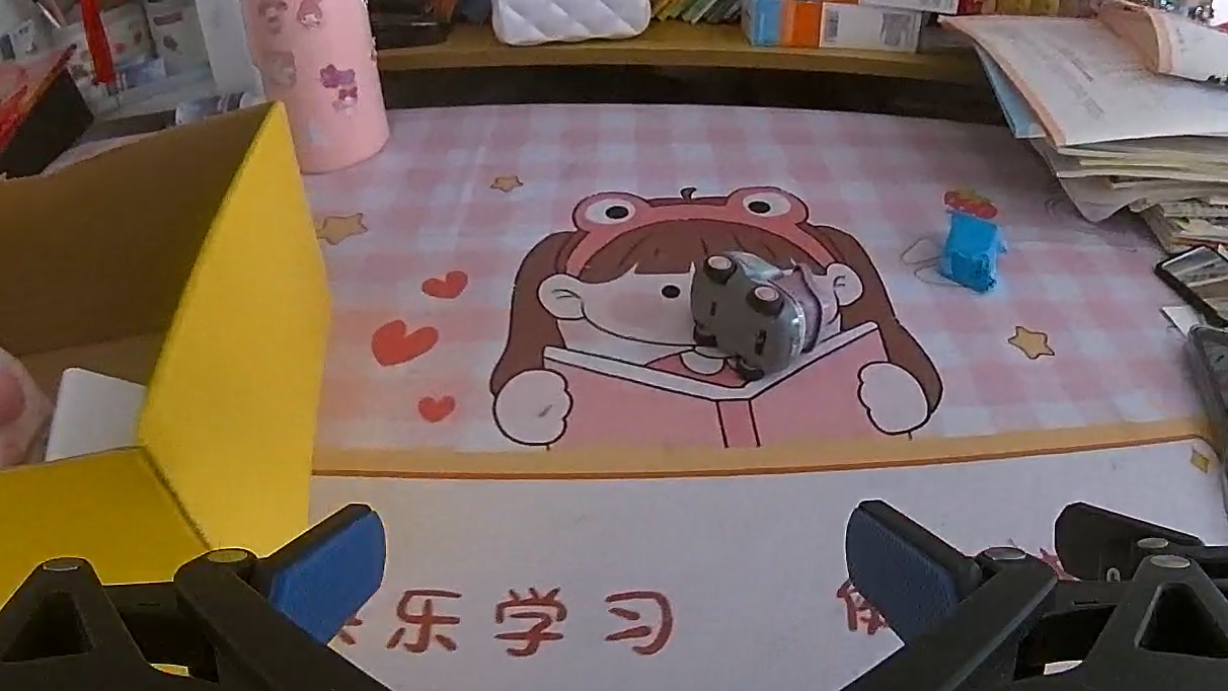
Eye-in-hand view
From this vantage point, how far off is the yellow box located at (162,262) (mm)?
345 mm
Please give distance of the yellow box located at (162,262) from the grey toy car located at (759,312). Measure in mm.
303 mm
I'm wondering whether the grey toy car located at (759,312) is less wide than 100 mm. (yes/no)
yes
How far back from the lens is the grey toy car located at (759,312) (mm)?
324 mm
